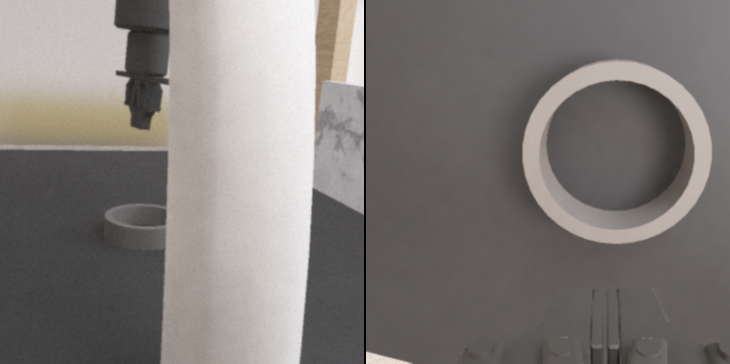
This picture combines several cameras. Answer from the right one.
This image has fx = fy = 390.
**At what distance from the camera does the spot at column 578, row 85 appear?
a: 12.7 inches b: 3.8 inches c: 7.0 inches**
c

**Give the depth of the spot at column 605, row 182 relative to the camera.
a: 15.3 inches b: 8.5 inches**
b

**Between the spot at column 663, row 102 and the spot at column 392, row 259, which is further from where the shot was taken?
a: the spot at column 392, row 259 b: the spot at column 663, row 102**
a

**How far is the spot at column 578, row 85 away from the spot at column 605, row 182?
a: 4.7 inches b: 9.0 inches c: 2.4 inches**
c

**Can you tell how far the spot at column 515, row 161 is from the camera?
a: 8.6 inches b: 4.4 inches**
a

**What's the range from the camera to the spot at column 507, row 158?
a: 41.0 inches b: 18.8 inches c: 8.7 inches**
c

